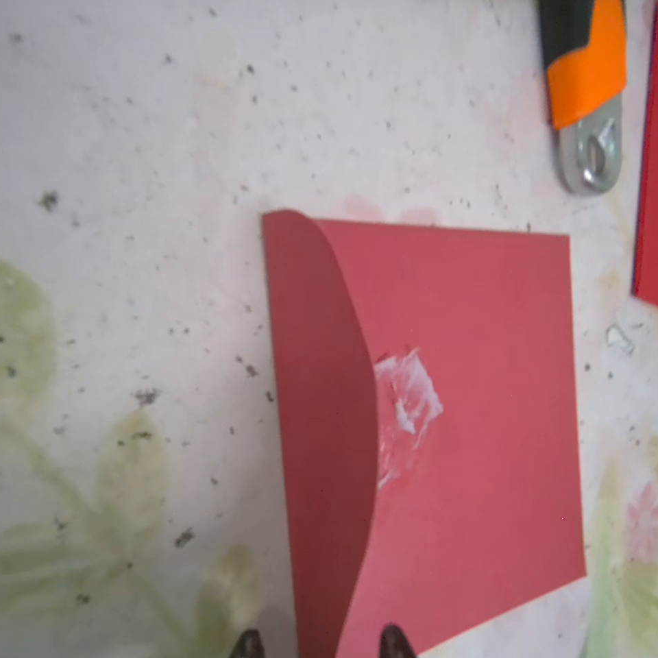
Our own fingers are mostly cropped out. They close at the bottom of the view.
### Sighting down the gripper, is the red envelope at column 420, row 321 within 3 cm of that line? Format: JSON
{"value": false}

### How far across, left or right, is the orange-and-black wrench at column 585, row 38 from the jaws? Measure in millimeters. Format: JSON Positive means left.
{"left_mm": -78}

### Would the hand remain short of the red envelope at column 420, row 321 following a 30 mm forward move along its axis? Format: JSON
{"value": true}

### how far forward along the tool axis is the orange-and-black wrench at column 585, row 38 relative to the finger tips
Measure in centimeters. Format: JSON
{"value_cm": 10.3}

